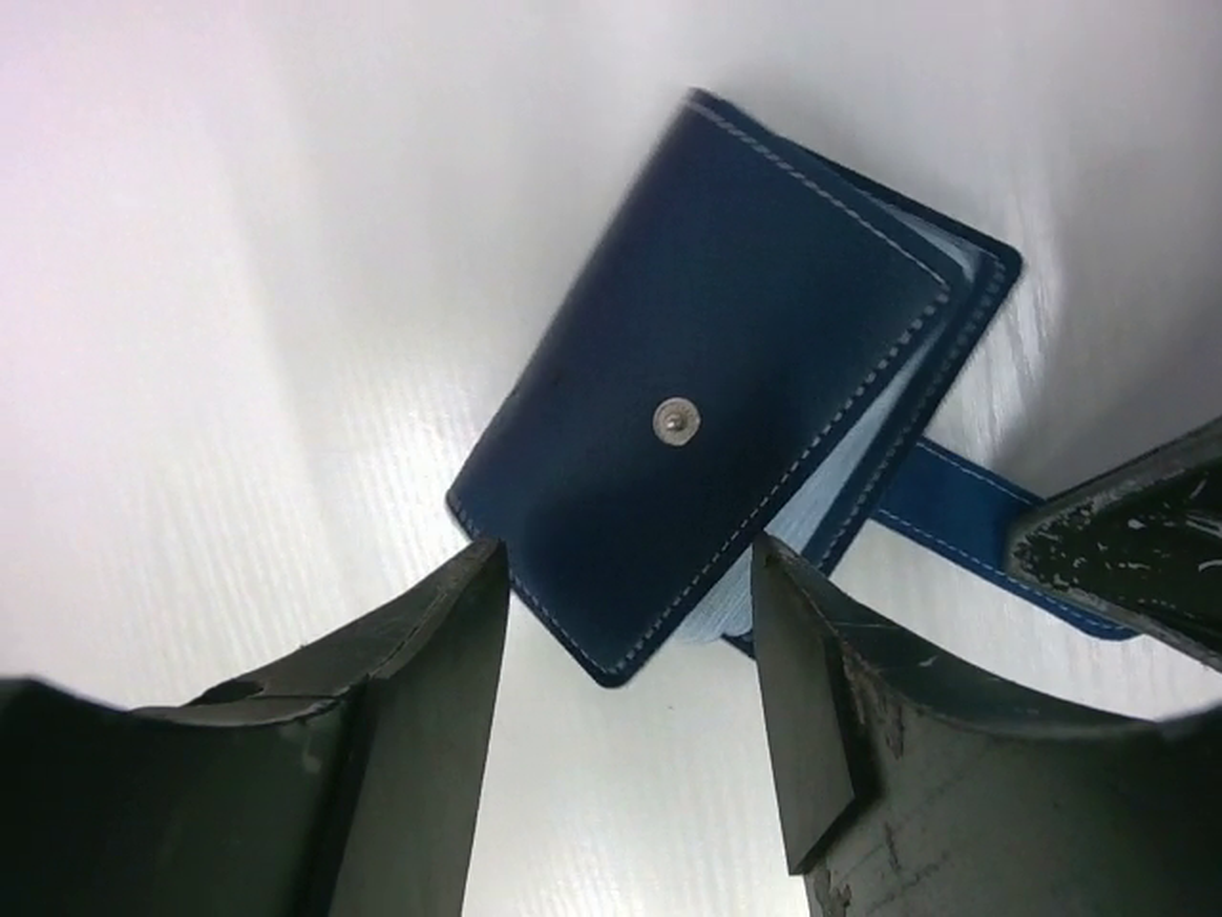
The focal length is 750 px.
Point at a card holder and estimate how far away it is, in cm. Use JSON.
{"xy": [770, 319], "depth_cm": 13.8}
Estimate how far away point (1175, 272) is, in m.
0.148
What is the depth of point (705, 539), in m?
0.146
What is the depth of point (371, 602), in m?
0.202
